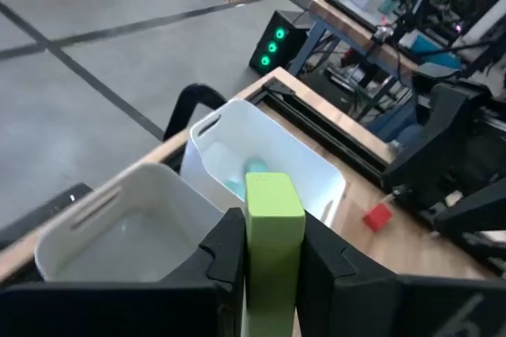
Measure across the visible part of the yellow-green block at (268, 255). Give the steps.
Physical span ≈ 1.4 cm
Endpoints: (249, 255), (299, 255)
Span in pixels = 299 − 249 = 50 px
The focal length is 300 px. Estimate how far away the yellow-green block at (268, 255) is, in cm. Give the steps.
Depth = focal length × physical span / span in pixels = 300 × 1.4 / 50 = 8.4 cm
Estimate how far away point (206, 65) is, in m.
2.410
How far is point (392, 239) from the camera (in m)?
0.516
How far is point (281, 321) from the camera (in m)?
0.088
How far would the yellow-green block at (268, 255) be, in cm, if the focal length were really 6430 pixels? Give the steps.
Depth = focal length × physical span / span in pixels = 6430 × 1.4 / 50 = 180.0 cm
